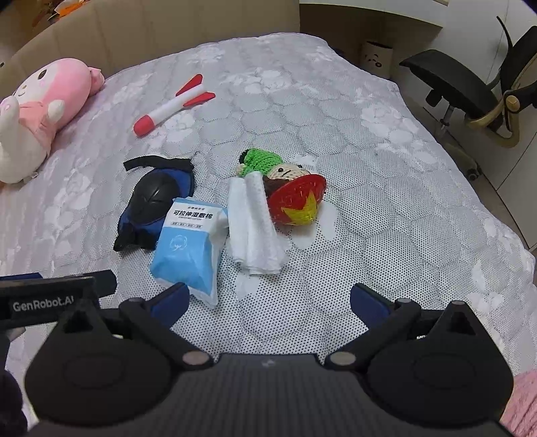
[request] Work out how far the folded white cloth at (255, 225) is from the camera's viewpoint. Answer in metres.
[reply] about 0.244 m
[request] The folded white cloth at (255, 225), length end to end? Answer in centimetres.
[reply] about 11.1 cm
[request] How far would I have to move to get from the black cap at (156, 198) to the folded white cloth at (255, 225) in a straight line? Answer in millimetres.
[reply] about 143 mm
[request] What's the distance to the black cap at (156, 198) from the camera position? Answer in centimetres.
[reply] about 29.4 cm
